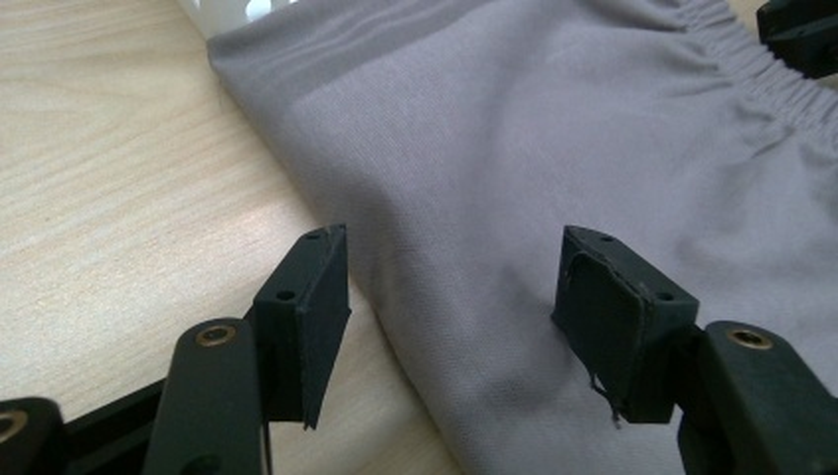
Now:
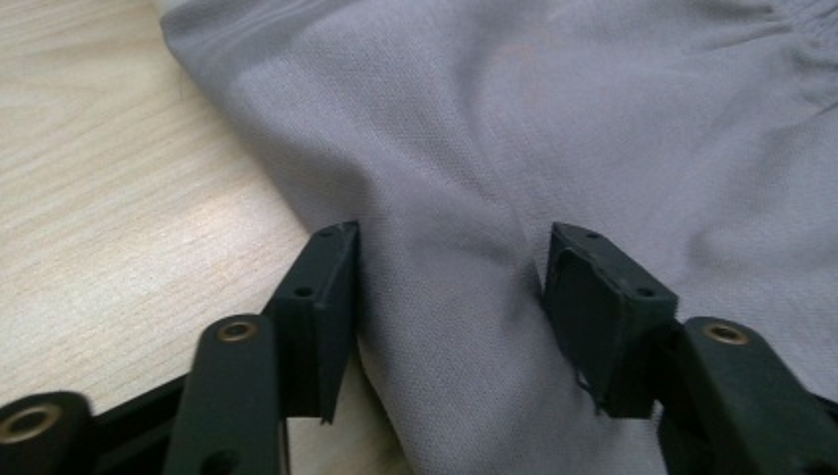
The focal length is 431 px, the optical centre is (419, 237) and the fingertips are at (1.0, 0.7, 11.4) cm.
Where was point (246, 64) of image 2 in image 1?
[298, 92]
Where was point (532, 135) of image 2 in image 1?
[548, 160]
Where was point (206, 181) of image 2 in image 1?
[252, 190]
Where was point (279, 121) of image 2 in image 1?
[325, 145]
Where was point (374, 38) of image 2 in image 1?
[412, 75]
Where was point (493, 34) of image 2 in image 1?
[509, 74]
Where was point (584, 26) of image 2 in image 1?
[576, 69]
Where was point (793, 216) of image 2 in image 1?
[752, 235]
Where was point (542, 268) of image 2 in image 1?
[553, 271]
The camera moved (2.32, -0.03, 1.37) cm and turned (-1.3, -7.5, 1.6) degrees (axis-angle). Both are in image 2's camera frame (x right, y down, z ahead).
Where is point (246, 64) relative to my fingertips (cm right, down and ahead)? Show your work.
Same point in image 1: (298, 92)
Lens distortion: small
Corrected for the turn = (298, 92) rotated by (1.3, 7.5, -1.6) degrees = (352, 88)
Shift in x = 352 - 246 = 106 px
Pixels from centre = 352 - 419 = -67 px
Depth = (focal length · move right - pixels from centre · move ahead) / shift = (431 · 2.32 - (-67) · 1.37) / 106 = (999.92 - (-91.79)) / 106 = 1091.71 / 106 = 10.3 cm
Right of the camera = (x - centre x) · depth / focal length = (246 - 419) · 10.3 / 431 = -4.1 cm
Down from the camera = (y - centre y) · depth / focal length = (64 - 237) · 10.3 / 431 = -4.1 cm
From the fingertips = (right, down, depth) - fingertips = (-4.1, -4.1, 10.3) - (1.0, 0.7, 11.4) = (-5.1, -4.8, -1.1) cm
Between the fingers? no
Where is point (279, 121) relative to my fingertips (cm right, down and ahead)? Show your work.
Same point in image 1: (325, 145)
Lens distortion: small
Corrected for the turn = (325, 145) rotated by (1.3, 7.5, -1.6) degrees = (380, 139)
Shift in x = 380 - 279 = 101 px
Pixels from centre = 380 - 419 = -39 px
Depth = (focal length · move right - pixels from centre · move ahead) / shift = (431 · 2.32 - (-39) · 1.37) / 101 = (999.92 - (-53.43)) / 101 = 1053.35 / 101 = 10.4 cm
Right of the camera = (x - centre x) · depth / focal length = (279 - 419) · 10.4 / 431 = -3.4 cm
Down from the camera = (y - centre y) · depth / focal length = (121 - 237) · 10.4 / 431 = -2.8 cm
From the fingertips = (right, down, depth) - fingertips = (-3.4, -2.8, 10.4) - (1.0, 0.7, 11.4) = (-4.4, -3.5, -1.0) cm
Between the fingers? no
